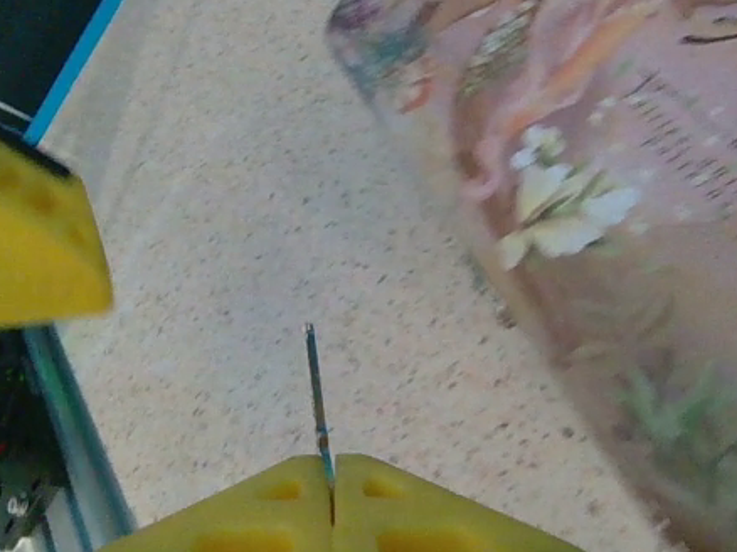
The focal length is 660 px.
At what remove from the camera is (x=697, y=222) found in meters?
0.137

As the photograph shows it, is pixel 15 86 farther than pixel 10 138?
Yes

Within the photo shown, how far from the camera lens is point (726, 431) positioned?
122 mm

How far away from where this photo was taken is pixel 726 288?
0.426ft

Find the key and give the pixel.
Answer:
(313, 399)

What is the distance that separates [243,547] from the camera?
74 mm

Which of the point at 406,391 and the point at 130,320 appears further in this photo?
the point at 130,320

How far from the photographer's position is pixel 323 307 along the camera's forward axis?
31.2 centimetres

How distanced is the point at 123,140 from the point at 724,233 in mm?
461

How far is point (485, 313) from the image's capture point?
0.848 feet

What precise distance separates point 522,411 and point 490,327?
0.111 ft

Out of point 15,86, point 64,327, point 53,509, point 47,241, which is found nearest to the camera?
point 47,241

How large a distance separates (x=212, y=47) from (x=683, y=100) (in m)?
0.380

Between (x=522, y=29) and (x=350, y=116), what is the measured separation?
0.563ft

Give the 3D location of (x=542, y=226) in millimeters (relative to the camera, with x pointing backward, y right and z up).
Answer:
(-157, 41, 12)

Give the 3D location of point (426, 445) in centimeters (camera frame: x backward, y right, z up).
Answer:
(-25.7, 2.2, -6.4)

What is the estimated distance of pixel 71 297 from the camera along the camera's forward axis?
0.540ft

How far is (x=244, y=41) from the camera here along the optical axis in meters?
0.431
